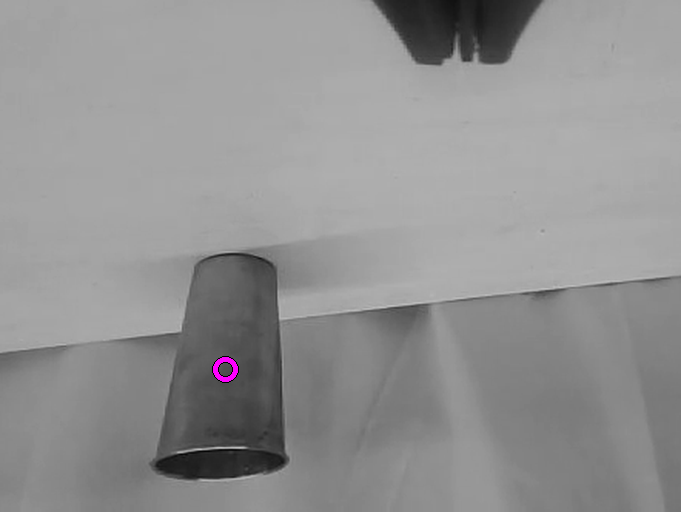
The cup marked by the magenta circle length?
I make the cup marked by the magenta circle about 6.2 inches.
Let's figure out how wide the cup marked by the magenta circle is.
Roughly 2.8 inches.
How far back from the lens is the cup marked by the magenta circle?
Roughly 20.2 inches.
